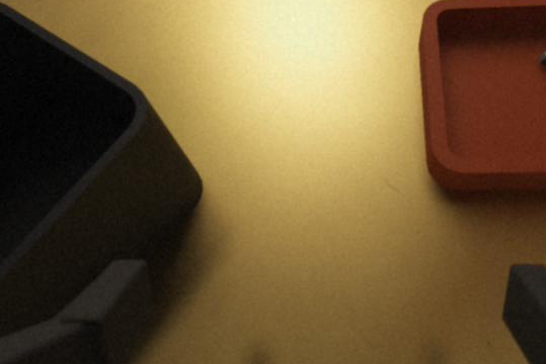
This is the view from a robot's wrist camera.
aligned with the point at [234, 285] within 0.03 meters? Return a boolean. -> false
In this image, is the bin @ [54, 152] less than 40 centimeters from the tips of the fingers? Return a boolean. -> true
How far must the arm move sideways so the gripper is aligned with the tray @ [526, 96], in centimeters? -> 9.7 centimeters right
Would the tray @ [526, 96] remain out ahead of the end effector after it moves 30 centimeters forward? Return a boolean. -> false
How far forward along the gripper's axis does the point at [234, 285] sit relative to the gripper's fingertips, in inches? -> 3.0 inches
